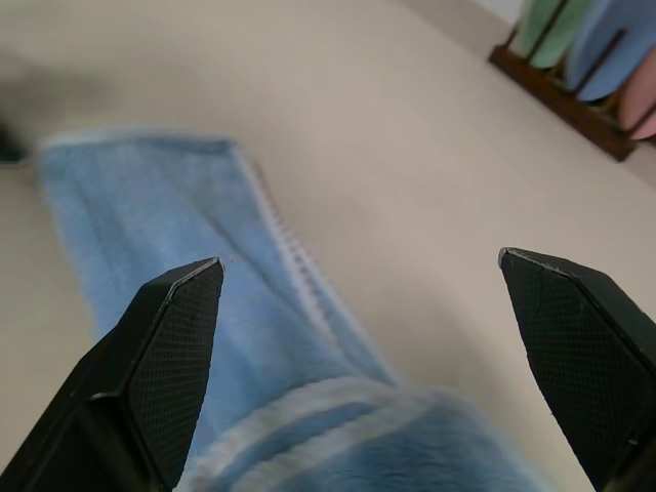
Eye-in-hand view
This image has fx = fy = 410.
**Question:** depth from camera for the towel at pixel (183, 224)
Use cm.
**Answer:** I'd say 20.9 cm.

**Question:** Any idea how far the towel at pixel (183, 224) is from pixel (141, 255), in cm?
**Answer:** I get 2.7 cm.

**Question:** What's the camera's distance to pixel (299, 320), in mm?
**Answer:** Roughly 186 mm.

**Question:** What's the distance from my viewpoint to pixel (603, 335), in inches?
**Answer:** I'd say 2.6 in.

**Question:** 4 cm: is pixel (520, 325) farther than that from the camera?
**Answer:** Yes.

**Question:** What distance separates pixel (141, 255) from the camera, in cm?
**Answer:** About 19.1 cm from the camera.

